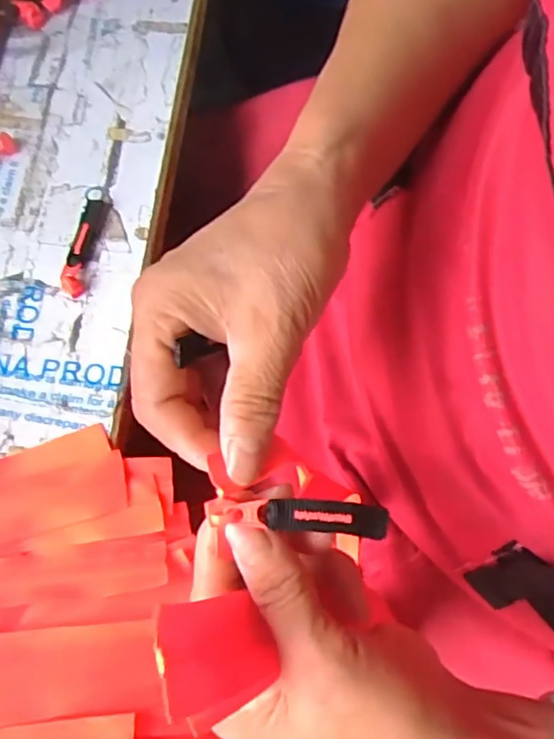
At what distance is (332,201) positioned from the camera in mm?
220

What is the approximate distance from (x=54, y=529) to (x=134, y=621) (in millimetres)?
65

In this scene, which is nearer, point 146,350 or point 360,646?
point 360,646

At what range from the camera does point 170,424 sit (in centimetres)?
21.6

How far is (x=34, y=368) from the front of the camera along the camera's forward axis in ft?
1.118

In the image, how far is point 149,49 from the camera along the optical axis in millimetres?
412

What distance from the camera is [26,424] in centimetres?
33.0

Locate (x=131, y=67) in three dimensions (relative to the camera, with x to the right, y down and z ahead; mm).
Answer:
(-102, -211, 408)

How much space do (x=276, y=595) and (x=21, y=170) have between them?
1.063 feet

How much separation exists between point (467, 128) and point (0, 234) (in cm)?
28.3

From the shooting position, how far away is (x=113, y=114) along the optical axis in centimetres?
39.5

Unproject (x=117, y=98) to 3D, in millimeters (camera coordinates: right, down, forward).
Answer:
(-110, -187, 402)

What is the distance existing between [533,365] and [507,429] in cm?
3.1

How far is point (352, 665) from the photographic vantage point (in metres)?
0.186

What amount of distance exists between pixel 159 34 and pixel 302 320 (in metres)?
0.315

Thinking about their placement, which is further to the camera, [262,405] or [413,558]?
[413,558]

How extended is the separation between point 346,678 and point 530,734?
0.312 ft

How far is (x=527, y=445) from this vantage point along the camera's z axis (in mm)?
249

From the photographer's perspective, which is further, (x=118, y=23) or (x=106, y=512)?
(x=118, y=23)

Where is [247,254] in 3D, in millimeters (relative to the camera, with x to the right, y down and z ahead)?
(-11, -42, 211)

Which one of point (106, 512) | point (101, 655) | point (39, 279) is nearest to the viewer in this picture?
point (101, 655)

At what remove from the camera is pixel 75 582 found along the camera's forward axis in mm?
283

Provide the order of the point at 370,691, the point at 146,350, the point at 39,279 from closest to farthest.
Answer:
the point at 370,691, the point at 146,350, the point at 39,279
